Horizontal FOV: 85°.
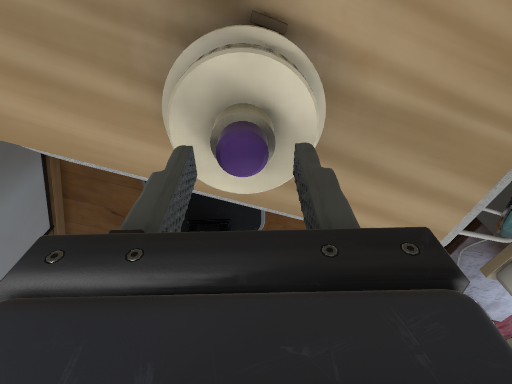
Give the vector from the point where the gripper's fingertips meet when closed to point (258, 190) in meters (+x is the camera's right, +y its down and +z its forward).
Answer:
(0.009, 0.018, 0.058)

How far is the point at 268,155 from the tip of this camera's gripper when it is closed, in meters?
0.01

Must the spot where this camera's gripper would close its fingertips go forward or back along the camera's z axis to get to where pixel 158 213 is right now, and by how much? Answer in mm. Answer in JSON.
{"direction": "back", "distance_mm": 56}

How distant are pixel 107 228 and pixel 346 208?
5.497ft

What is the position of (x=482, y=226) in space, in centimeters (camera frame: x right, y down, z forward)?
(65.4, 10.0, 80.1)

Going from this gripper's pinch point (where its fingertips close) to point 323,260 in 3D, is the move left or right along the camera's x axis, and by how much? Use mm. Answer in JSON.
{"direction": "right", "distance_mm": 23}

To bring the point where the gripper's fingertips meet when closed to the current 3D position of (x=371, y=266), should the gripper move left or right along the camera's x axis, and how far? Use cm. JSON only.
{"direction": "right", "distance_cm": 3.5}

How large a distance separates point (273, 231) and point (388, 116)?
27.2 cm

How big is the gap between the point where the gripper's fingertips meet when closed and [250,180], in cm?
5.4

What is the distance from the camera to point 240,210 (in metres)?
1.15

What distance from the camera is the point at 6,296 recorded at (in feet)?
0.21

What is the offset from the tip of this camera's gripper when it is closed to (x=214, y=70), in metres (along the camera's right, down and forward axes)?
(-0.019, -0.055, 0.007)

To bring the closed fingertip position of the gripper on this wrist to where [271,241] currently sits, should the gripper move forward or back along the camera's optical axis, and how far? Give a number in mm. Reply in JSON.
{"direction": "back", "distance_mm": 88}

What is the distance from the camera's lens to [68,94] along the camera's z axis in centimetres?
27.8

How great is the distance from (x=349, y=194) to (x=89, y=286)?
329 millimetres

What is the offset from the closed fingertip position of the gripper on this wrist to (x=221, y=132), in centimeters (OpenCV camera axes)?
(-1.5, -1.7, 0.8)

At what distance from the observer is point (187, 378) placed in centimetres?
4.7

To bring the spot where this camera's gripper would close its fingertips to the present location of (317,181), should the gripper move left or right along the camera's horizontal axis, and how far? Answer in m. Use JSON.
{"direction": "right", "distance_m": 0.034}

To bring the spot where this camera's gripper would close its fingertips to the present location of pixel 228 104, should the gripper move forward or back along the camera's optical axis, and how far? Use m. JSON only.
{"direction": "forward", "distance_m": 0.019}

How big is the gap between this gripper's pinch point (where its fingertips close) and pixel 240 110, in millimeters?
31
